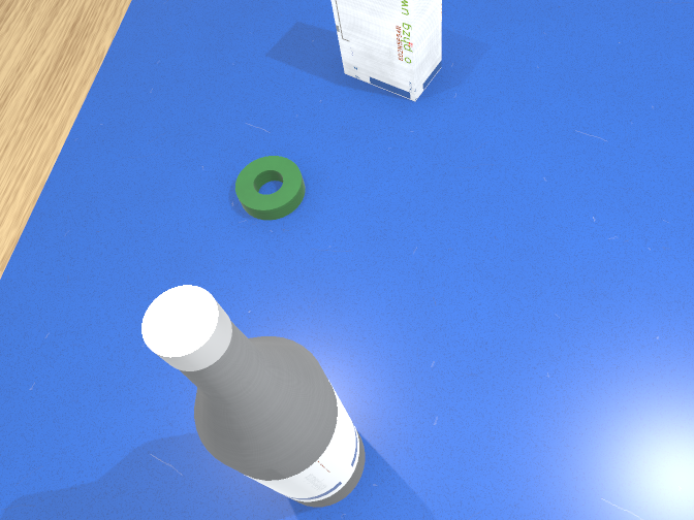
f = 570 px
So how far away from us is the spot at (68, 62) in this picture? It's 2.156 meters away.
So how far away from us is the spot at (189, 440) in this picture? It's 0.510 meters away.
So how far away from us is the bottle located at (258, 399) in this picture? It's 0.277 meters away.
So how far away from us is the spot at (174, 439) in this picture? It's 0.513 meters away.
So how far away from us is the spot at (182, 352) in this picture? It's 0.219 meters away.
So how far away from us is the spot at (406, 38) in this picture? It's 0.592 meters away.
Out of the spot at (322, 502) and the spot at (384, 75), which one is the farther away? I think the spot at (384, 75).
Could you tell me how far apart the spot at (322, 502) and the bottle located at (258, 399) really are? Best guess: 0.211 meters.
